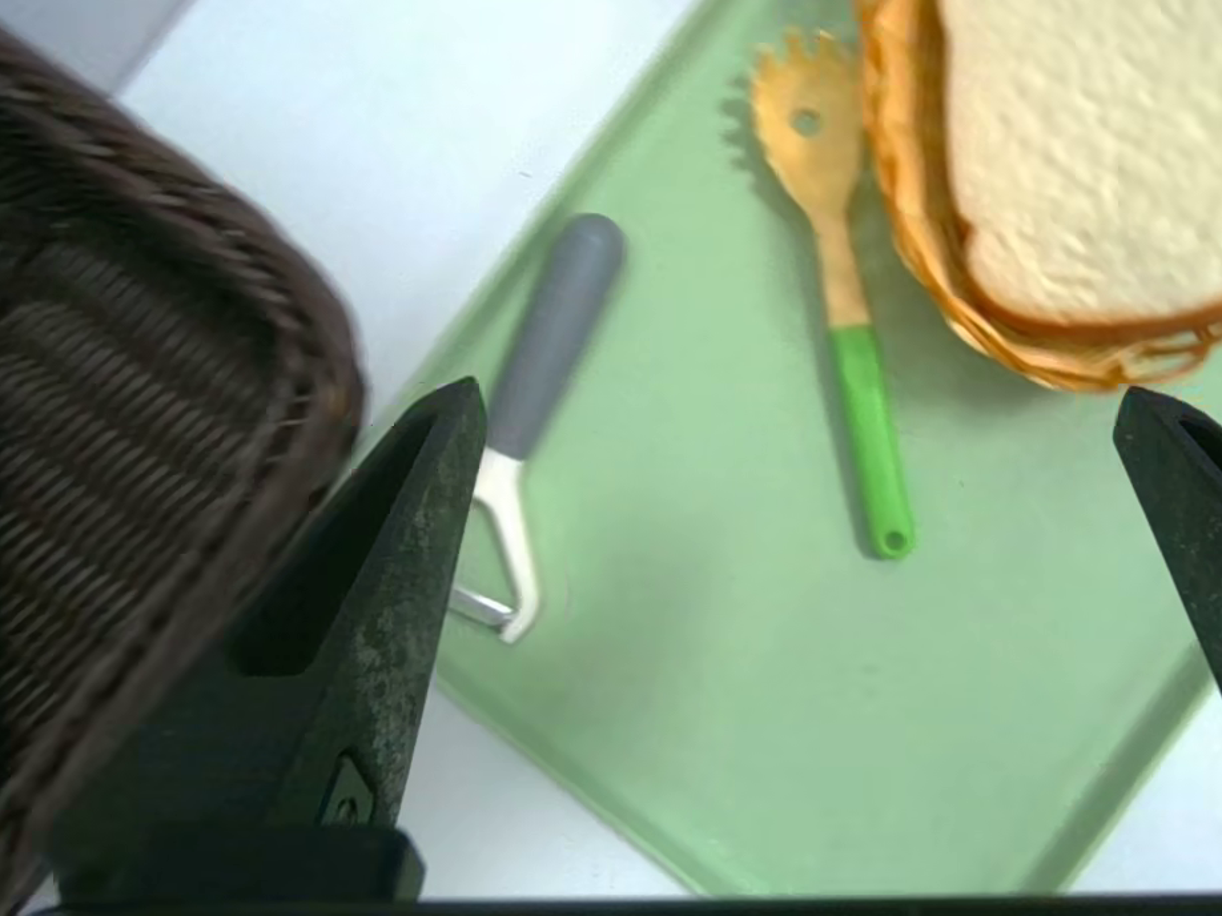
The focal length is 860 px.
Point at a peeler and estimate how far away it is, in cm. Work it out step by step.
Pixel: (533, 397)
Edge pixels: (485, 625), (584, 214)
Size in the image = sqrt((584 - 485)^2 + (625 - 214)^2) = 423 px
Actual size ≈ 14.3 cm
Distance from the camera = focal length * actual size / size in the image = 860 * 14.3 / 423 = 29.1 cm
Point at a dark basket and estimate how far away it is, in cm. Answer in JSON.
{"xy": [123, 317], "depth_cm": 30.5}
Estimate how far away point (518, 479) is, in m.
0.29
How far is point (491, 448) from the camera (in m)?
0.28
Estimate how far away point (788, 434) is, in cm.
29.3
